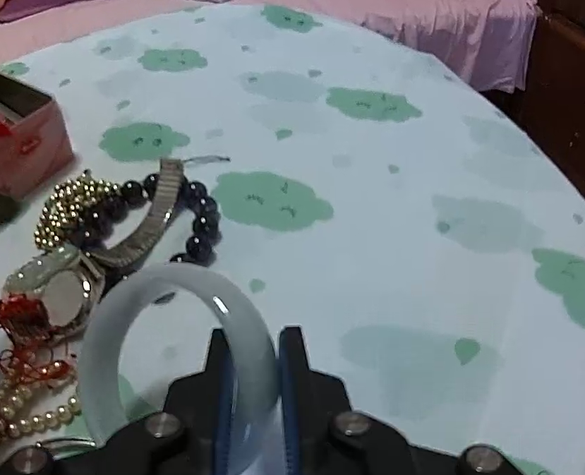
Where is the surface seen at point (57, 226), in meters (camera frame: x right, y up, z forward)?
(-0.128, 0.006, 0.212)

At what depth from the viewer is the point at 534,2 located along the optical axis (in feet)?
3.506

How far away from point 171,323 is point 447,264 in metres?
0.136

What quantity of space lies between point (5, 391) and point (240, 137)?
0.208m

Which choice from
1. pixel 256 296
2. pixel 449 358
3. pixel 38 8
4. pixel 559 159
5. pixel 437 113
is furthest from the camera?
pixel 559 159

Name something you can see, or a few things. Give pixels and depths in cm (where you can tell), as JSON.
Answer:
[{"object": "gold bead chain", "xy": [67, 202]}, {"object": "dark bead bracelet", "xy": [204, 215]}, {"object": "white jade bangle", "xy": [151, 293]}, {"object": "watch", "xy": [67, 297], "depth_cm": 18.7}]

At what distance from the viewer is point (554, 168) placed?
256mm

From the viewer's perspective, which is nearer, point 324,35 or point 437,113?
point 437,113

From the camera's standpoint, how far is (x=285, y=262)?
0.696ft

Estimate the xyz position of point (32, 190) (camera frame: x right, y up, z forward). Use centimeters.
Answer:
(-17.2, 3.1, 24.8)

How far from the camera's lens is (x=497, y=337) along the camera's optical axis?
176 mm

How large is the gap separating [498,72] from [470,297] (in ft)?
3.896

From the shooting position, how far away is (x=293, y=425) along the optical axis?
0.080m

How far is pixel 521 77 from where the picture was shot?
1.166 m

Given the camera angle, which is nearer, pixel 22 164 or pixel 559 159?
pixel 22 164

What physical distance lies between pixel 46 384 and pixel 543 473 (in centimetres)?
21.0

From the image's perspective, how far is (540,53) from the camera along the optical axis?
1.095 m

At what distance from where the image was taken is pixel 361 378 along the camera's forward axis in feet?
0.557
